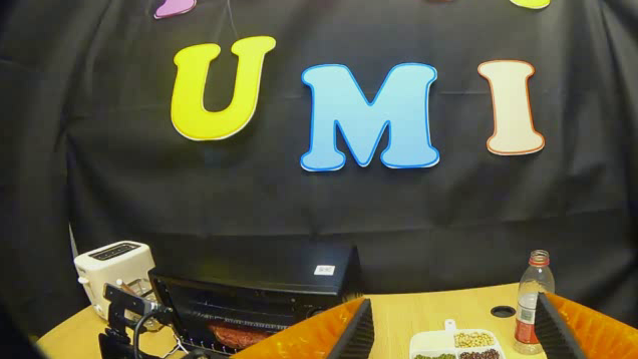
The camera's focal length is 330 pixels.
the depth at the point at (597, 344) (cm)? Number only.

6.8

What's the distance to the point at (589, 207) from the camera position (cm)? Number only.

59.7

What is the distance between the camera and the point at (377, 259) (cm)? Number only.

72.5

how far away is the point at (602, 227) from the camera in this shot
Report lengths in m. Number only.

0.585

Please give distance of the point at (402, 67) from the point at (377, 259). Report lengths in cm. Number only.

51.2

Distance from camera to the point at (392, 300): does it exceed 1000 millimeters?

nope

